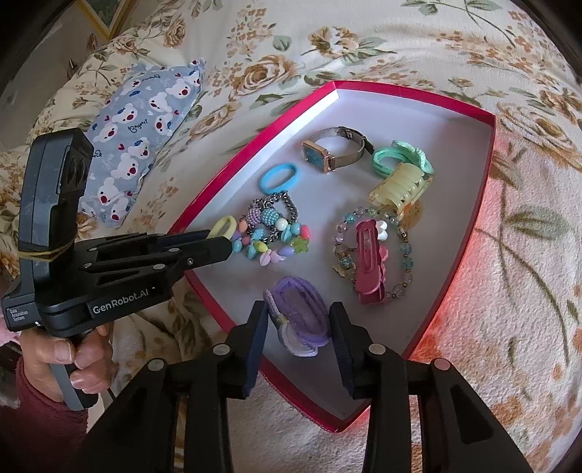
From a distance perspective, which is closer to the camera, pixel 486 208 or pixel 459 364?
pixel 459 364

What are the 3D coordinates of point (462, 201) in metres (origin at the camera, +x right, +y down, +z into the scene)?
(0.123, -0.036, 0.130)

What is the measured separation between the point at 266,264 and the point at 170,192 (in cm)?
28.8

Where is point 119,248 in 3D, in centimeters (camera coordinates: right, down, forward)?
(-13.7, -0.1, 13.5)

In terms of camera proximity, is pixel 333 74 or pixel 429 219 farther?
pixel 333 74

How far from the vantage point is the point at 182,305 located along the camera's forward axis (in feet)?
0.640

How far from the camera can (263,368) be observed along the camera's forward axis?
10.7 centimetres

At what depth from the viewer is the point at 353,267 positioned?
0.464 feet

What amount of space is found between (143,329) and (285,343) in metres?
0.207

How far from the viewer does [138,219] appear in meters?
0.375

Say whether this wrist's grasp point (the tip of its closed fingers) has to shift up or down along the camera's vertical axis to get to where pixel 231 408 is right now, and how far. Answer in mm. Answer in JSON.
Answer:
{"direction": "down", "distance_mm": 76}

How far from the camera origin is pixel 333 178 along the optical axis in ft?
0.615

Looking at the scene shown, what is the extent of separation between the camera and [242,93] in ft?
1.399

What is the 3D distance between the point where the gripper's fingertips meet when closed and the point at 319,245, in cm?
5.3

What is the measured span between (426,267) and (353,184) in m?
0.091

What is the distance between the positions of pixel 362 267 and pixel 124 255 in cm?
17.6

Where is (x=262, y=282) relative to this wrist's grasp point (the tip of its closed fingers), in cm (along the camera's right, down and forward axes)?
(-2.6, -1.2, 3.4)

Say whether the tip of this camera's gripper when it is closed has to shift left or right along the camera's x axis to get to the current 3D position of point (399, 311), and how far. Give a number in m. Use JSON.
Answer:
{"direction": "right", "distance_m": 0.059}

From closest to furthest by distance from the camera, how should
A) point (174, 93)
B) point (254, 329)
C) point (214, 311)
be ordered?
point (254, 329), point (214, 311), point (174, 93)

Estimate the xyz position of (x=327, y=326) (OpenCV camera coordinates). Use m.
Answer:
(0.016, 0.039, 0.108)

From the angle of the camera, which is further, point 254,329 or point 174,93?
point 174,93

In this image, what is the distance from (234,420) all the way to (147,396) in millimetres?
102

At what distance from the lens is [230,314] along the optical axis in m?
0.161

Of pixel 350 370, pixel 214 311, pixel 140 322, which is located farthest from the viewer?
pixel 140 322

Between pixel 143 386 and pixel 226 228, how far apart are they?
0.143m

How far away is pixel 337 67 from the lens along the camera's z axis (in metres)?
0.319

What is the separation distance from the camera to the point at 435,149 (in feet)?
0.532
